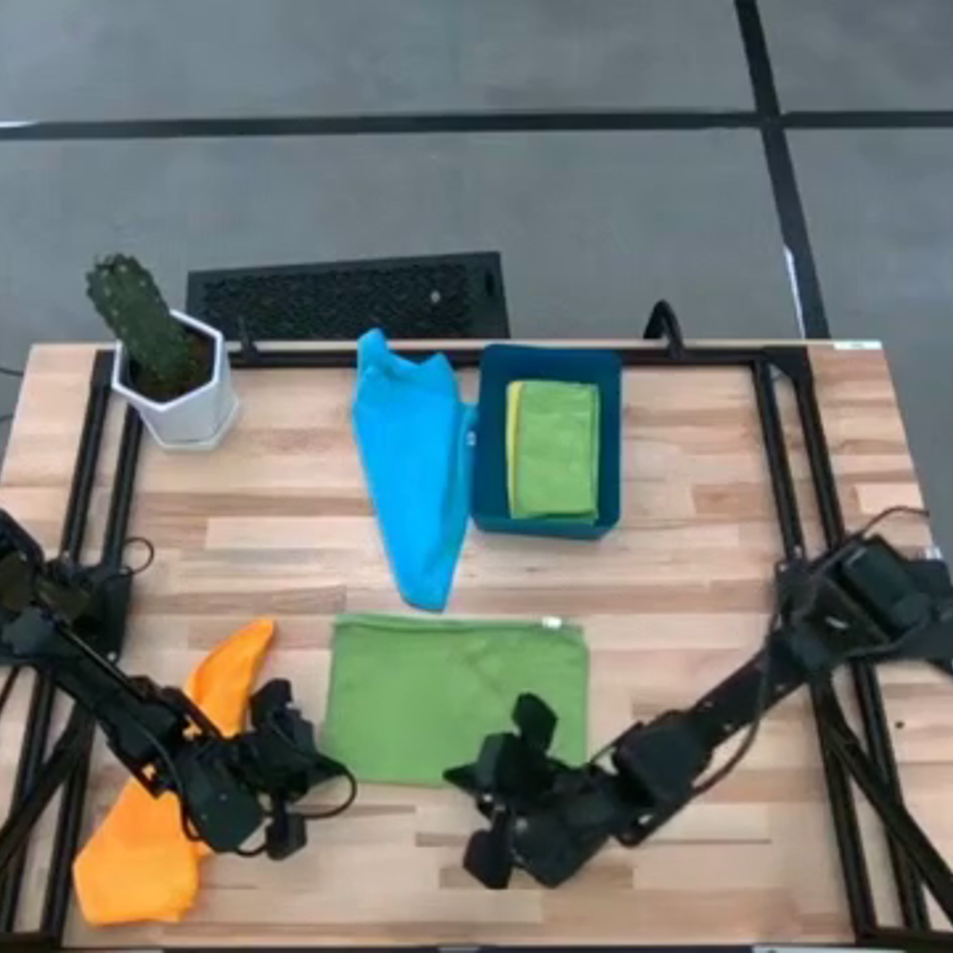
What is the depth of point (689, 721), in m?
0.717
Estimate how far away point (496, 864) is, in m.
0.794
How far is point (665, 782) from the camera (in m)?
0.729
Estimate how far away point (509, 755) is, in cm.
79.6
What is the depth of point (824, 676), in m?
0.644
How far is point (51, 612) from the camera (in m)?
0.675
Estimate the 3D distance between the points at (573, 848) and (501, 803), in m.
0.086
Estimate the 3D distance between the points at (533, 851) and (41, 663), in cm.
43.9
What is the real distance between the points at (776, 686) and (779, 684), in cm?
0.3
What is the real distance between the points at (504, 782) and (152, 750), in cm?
33.4
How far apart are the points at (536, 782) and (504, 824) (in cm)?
6.1
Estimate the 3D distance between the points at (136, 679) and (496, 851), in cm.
37.8
